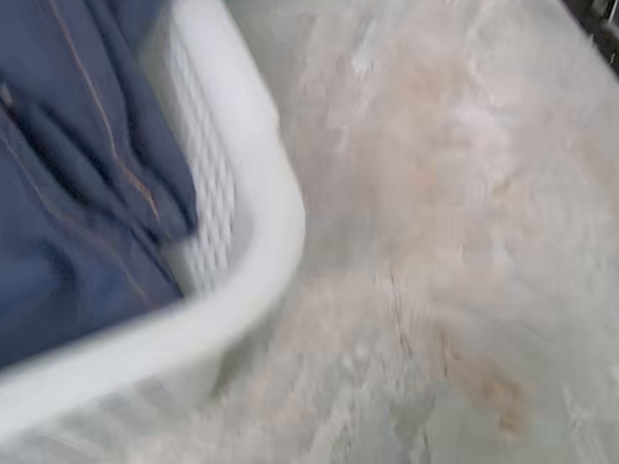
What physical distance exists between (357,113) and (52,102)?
153 millimetres

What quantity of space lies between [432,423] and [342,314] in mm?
54

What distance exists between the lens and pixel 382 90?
327mm

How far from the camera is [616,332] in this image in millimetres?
237

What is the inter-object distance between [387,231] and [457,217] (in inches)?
1.38

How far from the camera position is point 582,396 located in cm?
22.1

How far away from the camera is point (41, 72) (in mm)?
218

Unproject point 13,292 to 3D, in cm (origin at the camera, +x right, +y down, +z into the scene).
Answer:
(-10.8, 2.0, 22.9)

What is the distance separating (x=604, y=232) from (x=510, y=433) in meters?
0.11

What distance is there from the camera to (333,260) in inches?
10.15

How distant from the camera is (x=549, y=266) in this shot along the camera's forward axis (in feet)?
0.84

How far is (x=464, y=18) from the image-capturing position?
1.215 ft

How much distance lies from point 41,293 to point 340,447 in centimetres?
12.4

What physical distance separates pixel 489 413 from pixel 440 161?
0.409ft

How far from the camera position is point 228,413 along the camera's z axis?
0.22 meters

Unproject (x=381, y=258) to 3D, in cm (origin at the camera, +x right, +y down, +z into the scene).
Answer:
(3.3, 1.0, 25.9)

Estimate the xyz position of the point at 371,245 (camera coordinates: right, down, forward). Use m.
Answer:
(0.029, 0.005, 0.264)

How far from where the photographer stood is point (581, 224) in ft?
0.89
